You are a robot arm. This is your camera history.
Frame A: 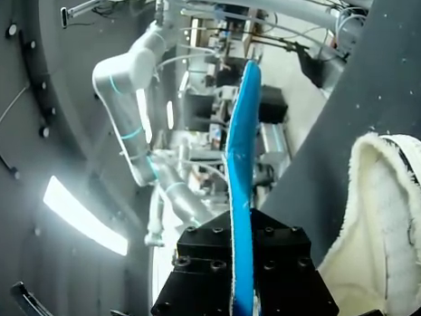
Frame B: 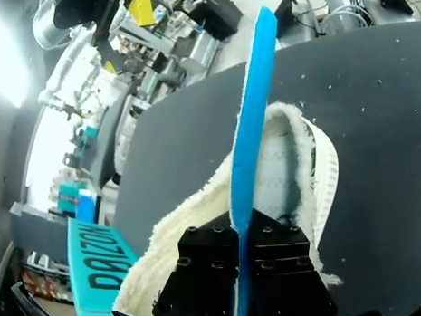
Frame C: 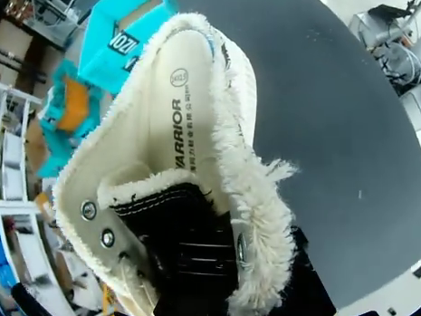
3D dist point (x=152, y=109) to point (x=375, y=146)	0.4 m
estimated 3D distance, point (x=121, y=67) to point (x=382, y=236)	0.7 m
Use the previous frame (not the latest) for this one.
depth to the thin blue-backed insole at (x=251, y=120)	0.1 m
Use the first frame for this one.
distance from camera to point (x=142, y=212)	5.7 m
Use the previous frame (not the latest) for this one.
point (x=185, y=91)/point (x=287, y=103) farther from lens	point (x=185, y=91)
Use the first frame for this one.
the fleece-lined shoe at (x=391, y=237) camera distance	0.1 m
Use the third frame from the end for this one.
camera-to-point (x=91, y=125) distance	3.2 m
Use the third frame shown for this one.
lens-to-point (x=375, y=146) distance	0.3 m
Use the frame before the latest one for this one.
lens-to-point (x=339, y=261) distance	0.1 m
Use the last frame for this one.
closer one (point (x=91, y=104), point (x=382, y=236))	point (x=382, y=236)
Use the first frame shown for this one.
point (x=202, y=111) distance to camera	2.4 m
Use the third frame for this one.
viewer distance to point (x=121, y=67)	0.4 m
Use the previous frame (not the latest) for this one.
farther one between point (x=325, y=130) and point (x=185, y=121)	point (x=185, y=121)
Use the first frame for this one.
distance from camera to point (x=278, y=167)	2.1 m
